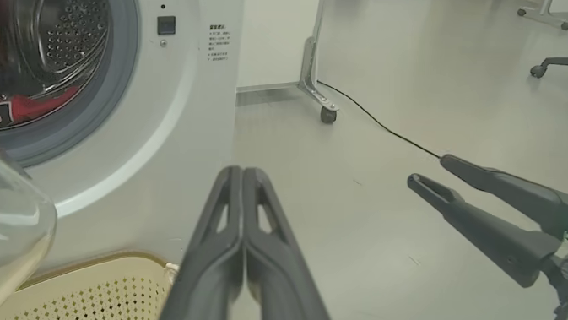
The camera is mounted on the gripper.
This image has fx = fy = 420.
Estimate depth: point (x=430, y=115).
From the lens, point (x=430, y=115) is about 138.8 cm away.
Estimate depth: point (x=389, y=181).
From the lens, point (x=389, y=181) is about 104.2 cm away.
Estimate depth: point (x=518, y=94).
From the lens, point (x=518, y=94) is about 166.5 cm away.
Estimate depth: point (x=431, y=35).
From the lens, point (x=431, y=35) is about 217.2 cm away.
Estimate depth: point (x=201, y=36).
From the lens, point (x=201, y=36) is about 43.8 cm away.
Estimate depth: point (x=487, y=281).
From the lens, point (x=487, y=281) is about 82.2 cm away.
